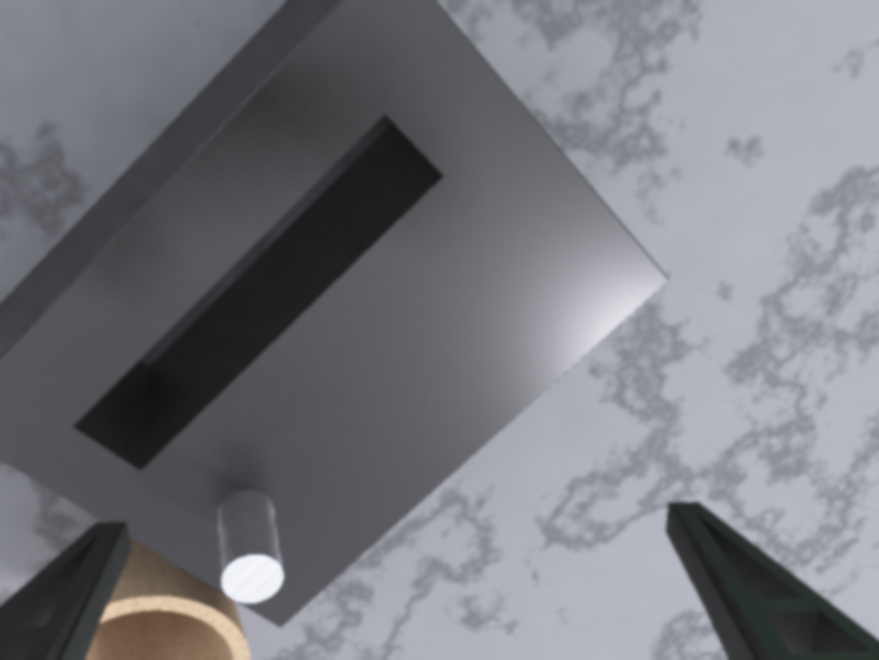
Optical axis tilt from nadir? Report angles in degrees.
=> 30
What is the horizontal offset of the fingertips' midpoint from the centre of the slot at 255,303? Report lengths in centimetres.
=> 2.0
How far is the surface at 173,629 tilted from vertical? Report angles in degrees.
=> 10
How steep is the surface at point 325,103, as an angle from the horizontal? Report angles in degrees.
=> 0
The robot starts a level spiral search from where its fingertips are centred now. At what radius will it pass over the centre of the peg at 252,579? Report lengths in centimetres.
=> 4.7
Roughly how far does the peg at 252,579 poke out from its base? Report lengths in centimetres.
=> 2.3
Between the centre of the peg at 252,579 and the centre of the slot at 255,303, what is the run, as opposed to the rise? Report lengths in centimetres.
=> 5.3
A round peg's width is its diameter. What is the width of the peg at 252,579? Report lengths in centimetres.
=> 1.3
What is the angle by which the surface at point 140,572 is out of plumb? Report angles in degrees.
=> 9
